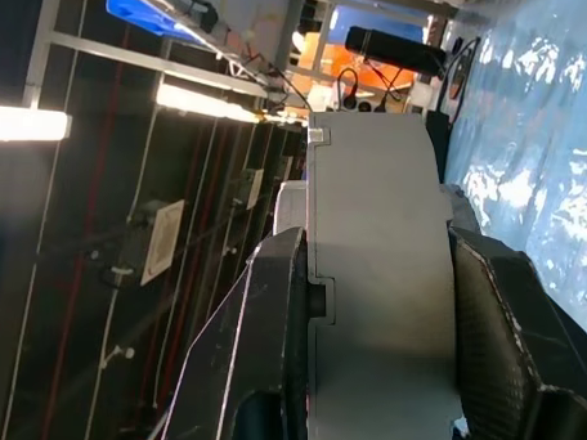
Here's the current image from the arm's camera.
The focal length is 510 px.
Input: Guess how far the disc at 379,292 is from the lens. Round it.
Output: Depth: 8 centimeters.
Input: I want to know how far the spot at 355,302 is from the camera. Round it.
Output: 8 centimeters or so.
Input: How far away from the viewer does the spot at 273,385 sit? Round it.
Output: The camera is 6 centimeters from the spot at 273,385.
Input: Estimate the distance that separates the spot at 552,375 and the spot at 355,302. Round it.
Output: Just about 3 centimeters.
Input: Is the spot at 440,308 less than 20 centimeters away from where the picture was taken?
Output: Yes.
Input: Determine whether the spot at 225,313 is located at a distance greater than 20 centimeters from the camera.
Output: No.
